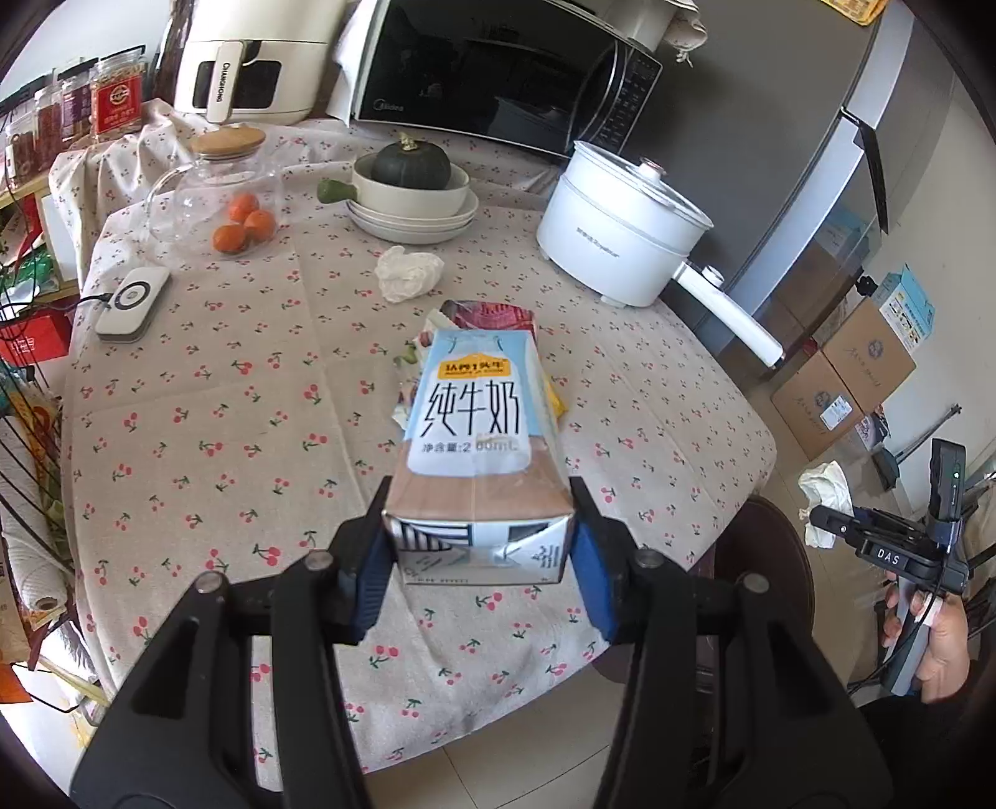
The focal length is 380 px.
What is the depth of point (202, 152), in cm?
24.3
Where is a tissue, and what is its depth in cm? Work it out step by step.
Location: (403, 274)
Edges: (378, 280), (441, 259)
Size in the image = √((441 - 378)² + (280 - 259)²) = 66 px
True size ≈ 6.8 cm
Distance from the camera = focal length × true size / size in the image = 380 × 6.8 / 66 = 39.2 cm
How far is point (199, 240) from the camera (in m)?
0.325
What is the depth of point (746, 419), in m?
0.454
